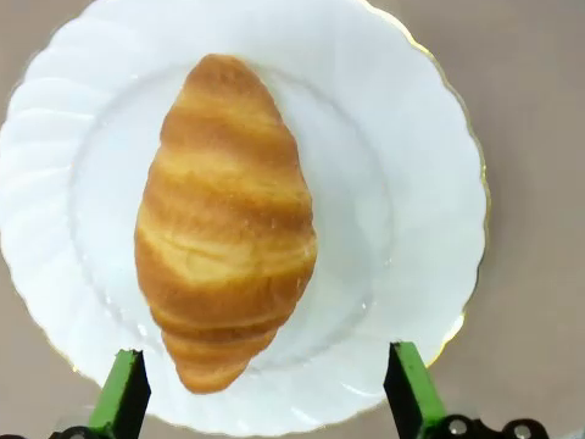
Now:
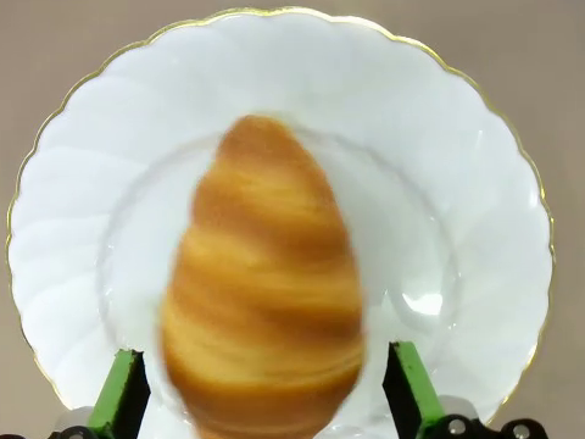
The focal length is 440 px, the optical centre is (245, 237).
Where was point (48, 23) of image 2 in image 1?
out of view
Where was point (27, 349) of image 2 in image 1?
[6, 271]
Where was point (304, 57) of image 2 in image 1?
[249, 2]
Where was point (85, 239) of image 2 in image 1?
[61, 161]
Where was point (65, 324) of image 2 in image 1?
[39, 242]
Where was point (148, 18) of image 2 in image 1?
out of view
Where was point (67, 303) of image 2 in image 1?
[42, 221]
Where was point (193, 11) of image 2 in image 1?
out of view
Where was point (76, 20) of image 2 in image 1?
out of view
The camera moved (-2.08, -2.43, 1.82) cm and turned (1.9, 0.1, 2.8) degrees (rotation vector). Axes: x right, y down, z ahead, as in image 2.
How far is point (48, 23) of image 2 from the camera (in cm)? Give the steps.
Same point in image 1: out of view, so can't triangulate
Depth by eye ≈ 14.3 cm
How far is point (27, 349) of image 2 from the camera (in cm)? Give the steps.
Same point in image 1: (6, 271)
Lens distortion: too large to triangulate
Depth by eye ≈ 20.2 cm
